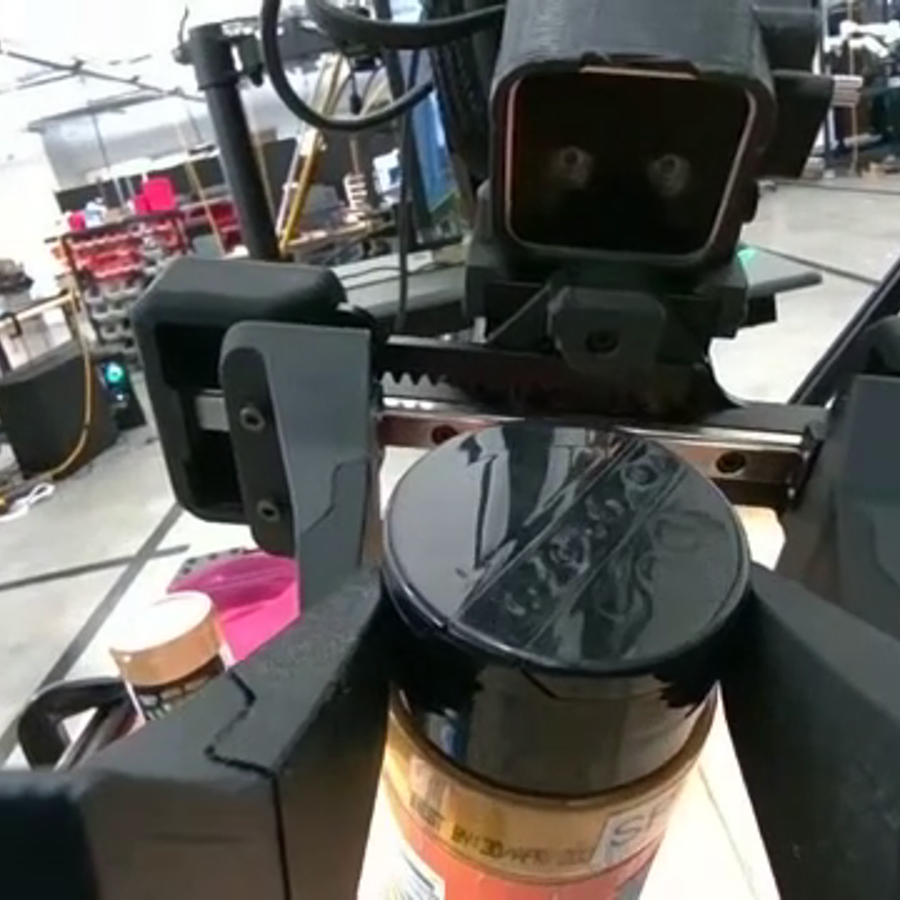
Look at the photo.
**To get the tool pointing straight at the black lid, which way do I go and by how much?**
0.0 inches to the right, then 0.5 inches up.

